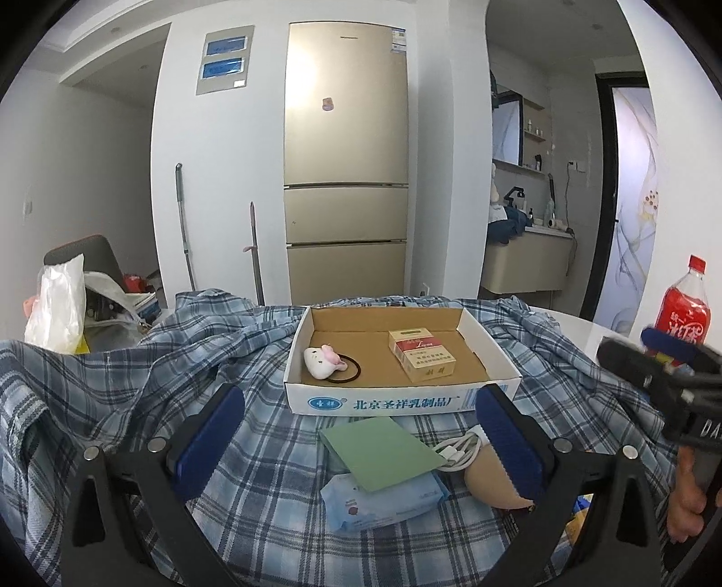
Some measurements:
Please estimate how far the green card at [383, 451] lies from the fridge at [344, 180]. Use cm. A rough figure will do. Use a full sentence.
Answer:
From the green card at [383, 451] to the fridge at [344, 180] it is 107 centimeters.
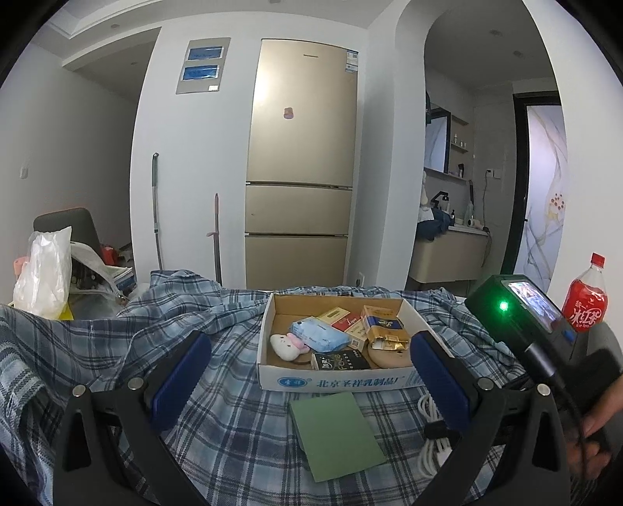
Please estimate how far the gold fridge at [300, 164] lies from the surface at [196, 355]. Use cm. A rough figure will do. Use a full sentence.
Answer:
From the gold fridge at [300, 164] to the surface at [196, 355] it is 111 centimeters.
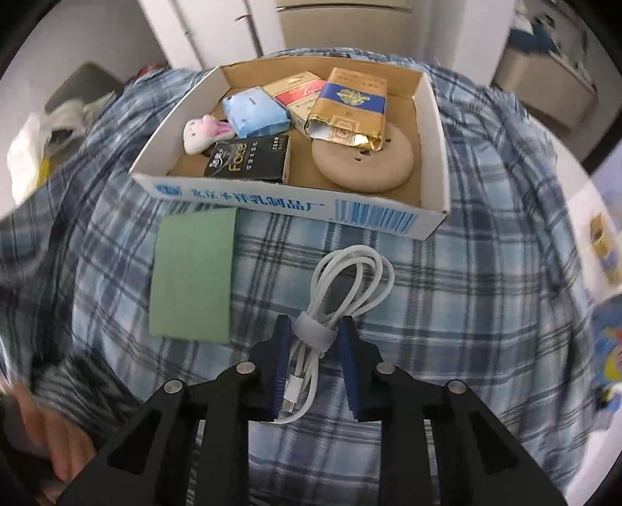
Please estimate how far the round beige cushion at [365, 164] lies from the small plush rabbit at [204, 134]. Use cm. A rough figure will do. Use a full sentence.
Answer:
From the round beige cushion at [365, 164] to the small plush rabbit at [204, 134] it is 15 centimeters.
